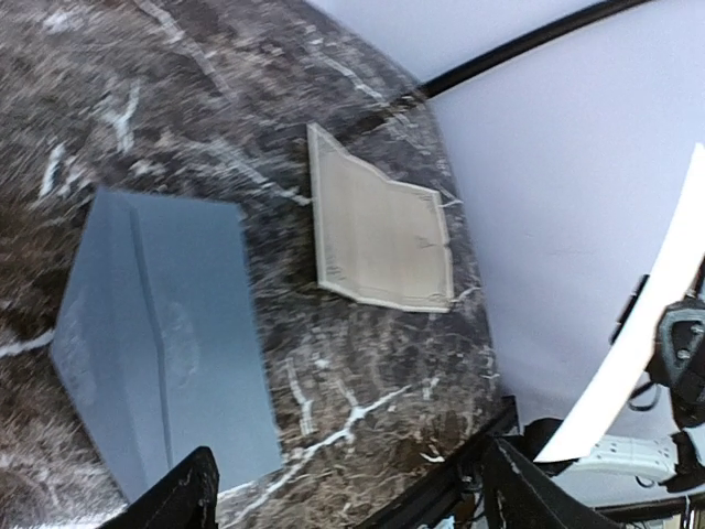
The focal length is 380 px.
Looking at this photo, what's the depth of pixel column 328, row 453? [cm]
Looks like 31.1cm.
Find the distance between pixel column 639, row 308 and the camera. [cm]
The depth is 14.6cm.
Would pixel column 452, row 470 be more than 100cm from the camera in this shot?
no
